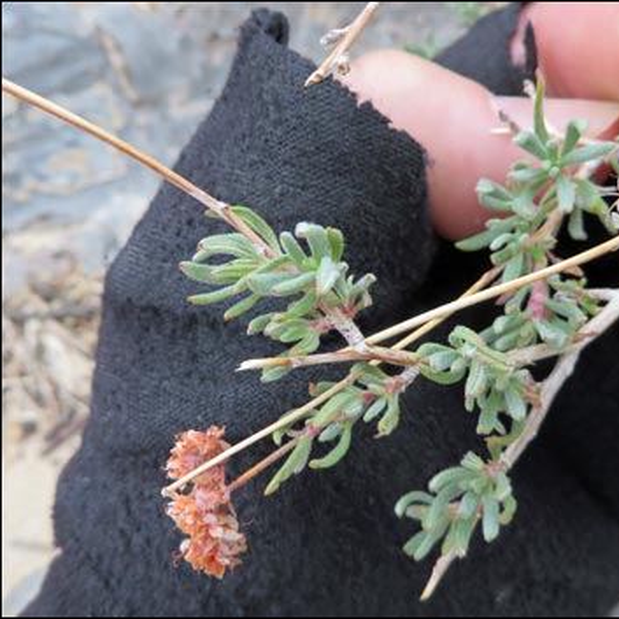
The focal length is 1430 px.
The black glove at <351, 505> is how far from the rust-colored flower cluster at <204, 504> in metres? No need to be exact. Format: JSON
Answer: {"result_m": 0.06}
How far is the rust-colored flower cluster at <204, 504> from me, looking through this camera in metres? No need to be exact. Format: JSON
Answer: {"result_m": 0.15}
